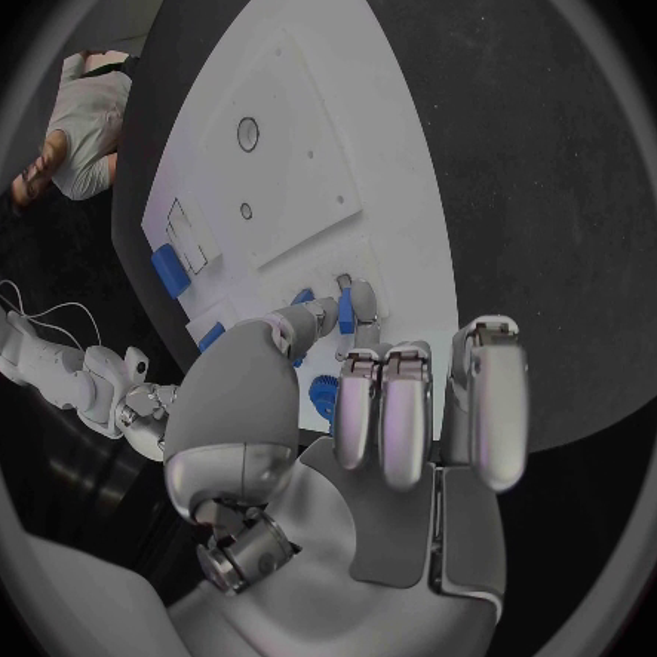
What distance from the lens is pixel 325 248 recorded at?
15.1cm

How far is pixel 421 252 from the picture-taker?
12.6 centimetres

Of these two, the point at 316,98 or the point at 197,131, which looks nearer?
the point at 316,98

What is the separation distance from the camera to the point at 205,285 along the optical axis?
23.9cm

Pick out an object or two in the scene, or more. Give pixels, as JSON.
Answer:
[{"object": "small blue peg", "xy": [344, 313]}]

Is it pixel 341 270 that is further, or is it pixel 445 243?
pixel 341 270

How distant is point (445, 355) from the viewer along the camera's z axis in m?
0.16

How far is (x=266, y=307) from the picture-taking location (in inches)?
7.85

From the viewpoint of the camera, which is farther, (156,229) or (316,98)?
(156,229)

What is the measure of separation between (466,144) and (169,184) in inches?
11.81

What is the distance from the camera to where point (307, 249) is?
0.516 ft

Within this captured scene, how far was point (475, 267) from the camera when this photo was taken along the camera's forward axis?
0.12m

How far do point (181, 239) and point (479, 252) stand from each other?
296 mm

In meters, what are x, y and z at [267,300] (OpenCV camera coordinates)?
(-0.060, -0.022, 0.192)

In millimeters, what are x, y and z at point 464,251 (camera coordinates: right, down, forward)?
(95, -43, 116)

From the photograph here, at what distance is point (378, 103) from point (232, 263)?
18.2 centimetres

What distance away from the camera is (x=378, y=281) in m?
0.14

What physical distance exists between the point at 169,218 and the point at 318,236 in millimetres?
185
